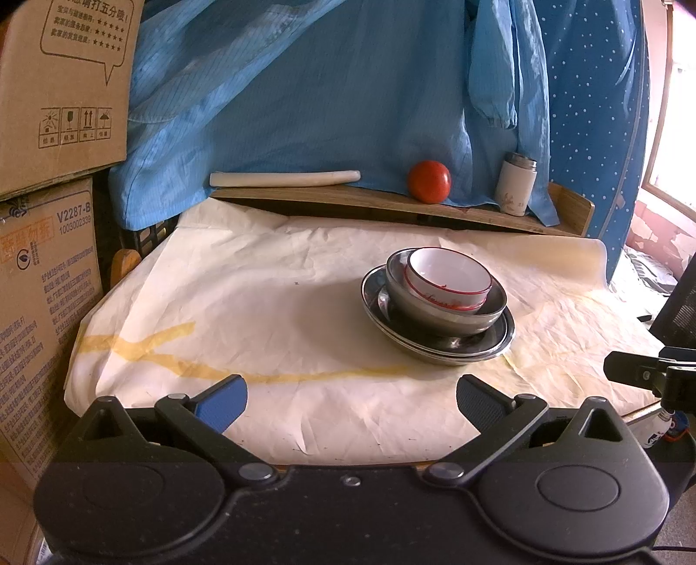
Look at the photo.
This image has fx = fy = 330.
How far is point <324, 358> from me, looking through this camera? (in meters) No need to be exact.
Somewhere near 0.28 meters.
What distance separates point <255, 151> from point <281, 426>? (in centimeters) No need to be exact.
Roughly 40 centimeters.
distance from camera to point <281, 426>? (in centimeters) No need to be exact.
The camera is 20 centimeters from point <281, 426>.
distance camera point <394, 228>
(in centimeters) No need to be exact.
It's 52 centimeters away.
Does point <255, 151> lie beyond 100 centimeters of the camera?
No
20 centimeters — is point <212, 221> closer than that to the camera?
No
